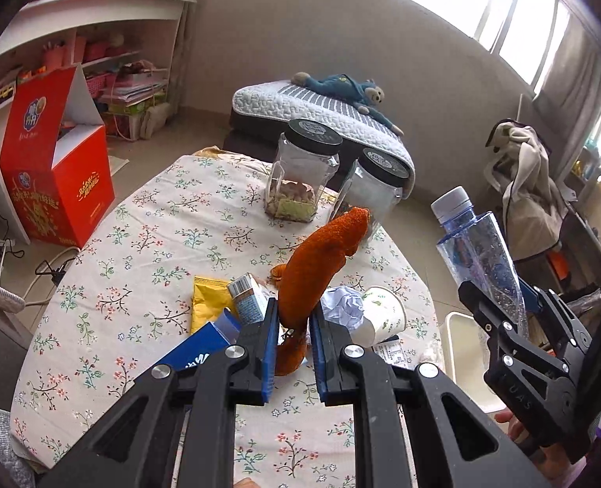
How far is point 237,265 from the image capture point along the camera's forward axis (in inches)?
13.31

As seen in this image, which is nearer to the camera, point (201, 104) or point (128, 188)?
point (128, 188)

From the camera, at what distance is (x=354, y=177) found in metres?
0.38

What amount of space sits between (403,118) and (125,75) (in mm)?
1352

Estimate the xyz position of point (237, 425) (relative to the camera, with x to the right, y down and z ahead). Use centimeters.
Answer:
(-6.5, 19.1, 19.6)

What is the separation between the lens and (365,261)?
1.399 feet

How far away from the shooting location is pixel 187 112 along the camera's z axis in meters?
1.12

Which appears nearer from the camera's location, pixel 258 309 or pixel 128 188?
pixel 258 309

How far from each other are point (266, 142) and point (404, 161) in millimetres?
402

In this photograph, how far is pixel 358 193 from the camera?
38.9cm

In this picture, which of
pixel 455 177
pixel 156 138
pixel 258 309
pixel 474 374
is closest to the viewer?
pixel 258 309

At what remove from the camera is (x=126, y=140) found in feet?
2.94

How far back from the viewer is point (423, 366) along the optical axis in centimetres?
6.7

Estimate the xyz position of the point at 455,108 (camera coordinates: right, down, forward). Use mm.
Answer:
(824, -716, 934)

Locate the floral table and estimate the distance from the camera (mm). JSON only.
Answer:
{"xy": [150, 238], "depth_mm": 316}

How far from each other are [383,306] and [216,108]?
130.5cm

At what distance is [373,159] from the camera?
14.56 inches

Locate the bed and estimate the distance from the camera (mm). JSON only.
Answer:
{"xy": [319, 108], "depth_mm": 617}

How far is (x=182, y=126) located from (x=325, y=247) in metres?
1.35
